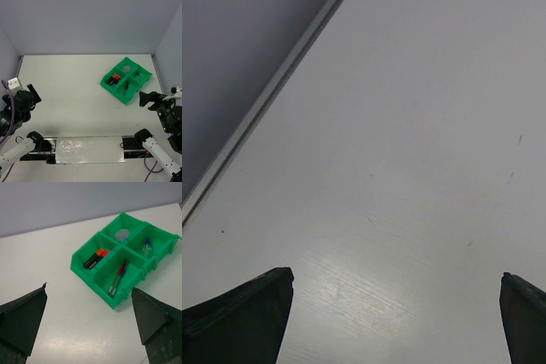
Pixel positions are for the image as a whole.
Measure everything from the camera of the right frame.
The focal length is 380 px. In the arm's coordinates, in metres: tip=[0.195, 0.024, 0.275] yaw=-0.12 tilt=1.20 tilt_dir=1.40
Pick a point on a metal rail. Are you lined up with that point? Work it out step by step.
Metal rail: pixel (224, 161)
Going straight down, the gripper lands at: (372, 330)
Offset right in the image ~ -0.179 m
Offset up in the image ~ 0.192 m
Image right, in the arm's axes = (cos(yaw), sin(yaw)) = (cos(-0.12), sin(-0.12)) = (0.993, -0.120)
Image up, in the arm's axes = (-sin(yaw), cos(yaw)) = (0.120, 0.993)
Move = offset right * image right + offset up * image up = -0.179 * (0.993, -0.120) + 0.192 * (0.120, 0.993) = (-0.155, 0.212) m
New position = tip + move = (0.195, 0.024) + (-0.155, 0.212) = (0.040, 0.236) m
Distance to move = sqrt((-0.155)**2 + 0.212**2) = 0.263 m
Lined up (within 0.02 m)? 0.263 >= 0.02, so no
